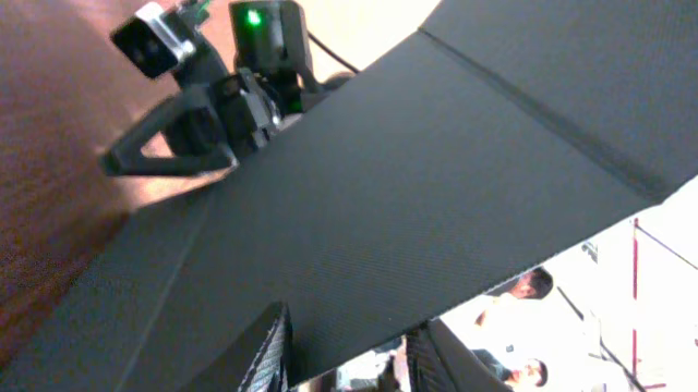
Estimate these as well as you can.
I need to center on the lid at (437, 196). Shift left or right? right
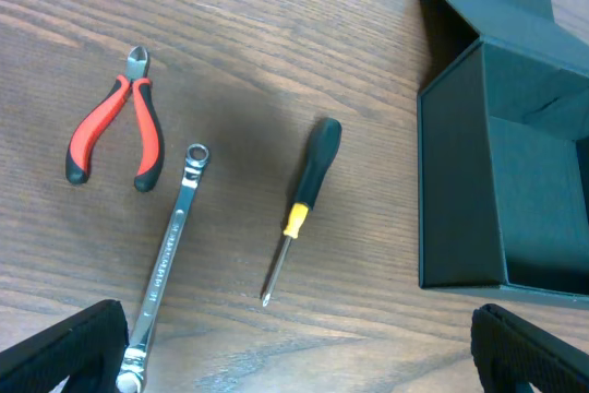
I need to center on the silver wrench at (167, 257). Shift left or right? left
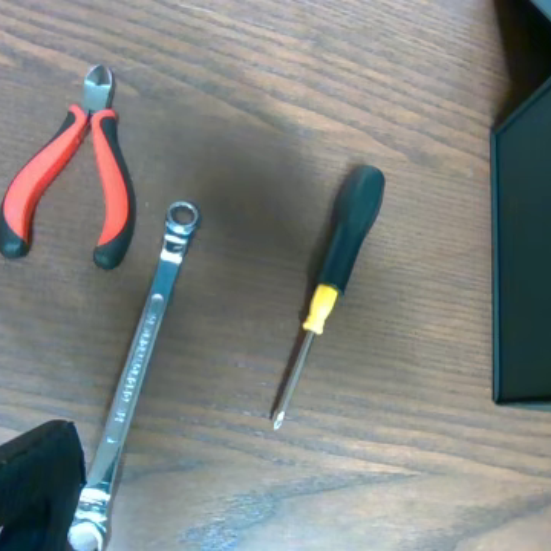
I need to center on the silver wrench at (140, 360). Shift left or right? left
